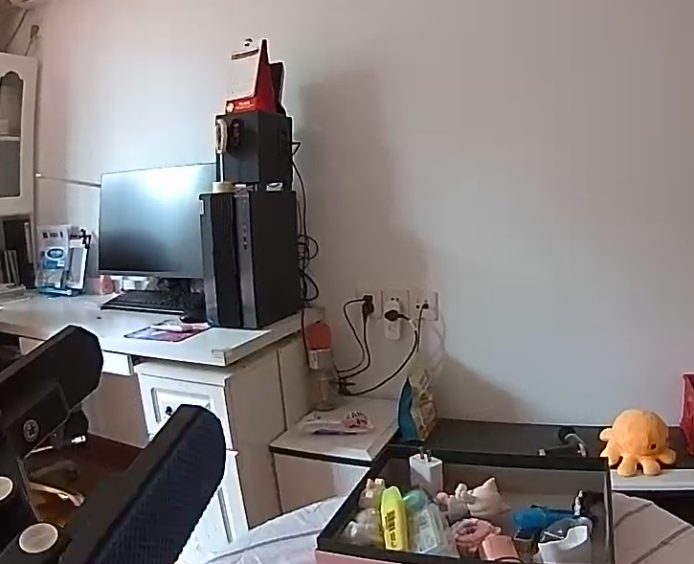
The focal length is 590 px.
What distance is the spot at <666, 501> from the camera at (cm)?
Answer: It's roughly 117.7 cm from the lens.
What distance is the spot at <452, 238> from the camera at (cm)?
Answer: It's roughly 167.0 cm from the lens.
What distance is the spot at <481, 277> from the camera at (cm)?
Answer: It's roughly 165.2 cm from the lens.
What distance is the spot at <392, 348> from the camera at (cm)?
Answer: It's roughly 176.0 cm from the lens.
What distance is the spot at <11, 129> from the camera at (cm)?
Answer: It's roughly 224.8 cm from the lens.
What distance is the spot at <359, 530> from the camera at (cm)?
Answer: It's roughly 54.8 cm from the lens.
